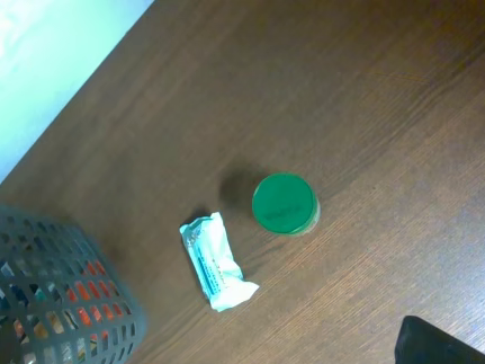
* **the green-lidded jar horizontal offset from tool tip:** Right by 0.078m.
* **end effector approach offset of the green-lidded jar:** 0.281m.
